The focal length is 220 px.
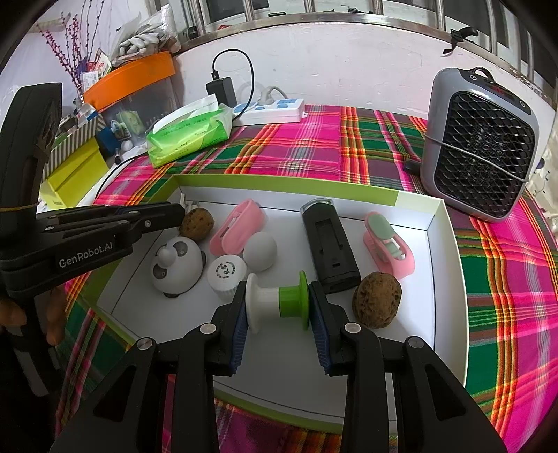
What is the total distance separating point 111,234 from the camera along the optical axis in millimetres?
85

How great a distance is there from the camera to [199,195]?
0.661 ft

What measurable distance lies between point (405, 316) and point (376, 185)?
0.132 meters

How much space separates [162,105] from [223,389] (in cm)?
61.3

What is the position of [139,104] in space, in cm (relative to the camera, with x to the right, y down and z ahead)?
(-33.3, -31.3, 36.9)

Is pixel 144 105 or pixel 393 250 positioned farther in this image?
pixel 144 105

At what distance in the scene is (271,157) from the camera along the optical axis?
0.245m

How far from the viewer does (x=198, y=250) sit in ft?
0.498

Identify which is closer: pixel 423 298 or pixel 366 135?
pixel 423 298

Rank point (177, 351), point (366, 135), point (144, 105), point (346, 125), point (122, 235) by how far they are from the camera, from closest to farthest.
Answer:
1. point (177, 351)
2. point (122, 235)
3. point (366, 135)
4. point (346, 125)
5. point (144, 105)

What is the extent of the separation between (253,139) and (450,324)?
31.6cm

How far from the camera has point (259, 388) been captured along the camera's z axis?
0.318ft

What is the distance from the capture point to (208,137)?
273 mm

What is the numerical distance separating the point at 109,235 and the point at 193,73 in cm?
56.6

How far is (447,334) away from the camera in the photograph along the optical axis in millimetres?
81

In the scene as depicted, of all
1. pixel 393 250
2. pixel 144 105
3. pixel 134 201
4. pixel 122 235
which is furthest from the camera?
pixel 144 105

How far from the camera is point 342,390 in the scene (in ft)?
0.294

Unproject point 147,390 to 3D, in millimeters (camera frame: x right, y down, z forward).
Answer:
(-40, 48, 43)

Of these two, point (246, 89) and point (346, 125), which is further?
point (246, 89)

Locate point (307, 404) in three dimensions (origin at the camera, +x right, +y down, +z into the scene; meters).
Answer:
(0.016, 0.092, 0.087)

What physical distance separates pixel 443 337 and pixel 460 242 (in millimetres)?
96

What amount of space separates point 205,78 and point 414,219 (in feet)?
1.879

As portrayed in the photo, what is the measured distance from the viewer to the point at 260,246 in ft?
0.444
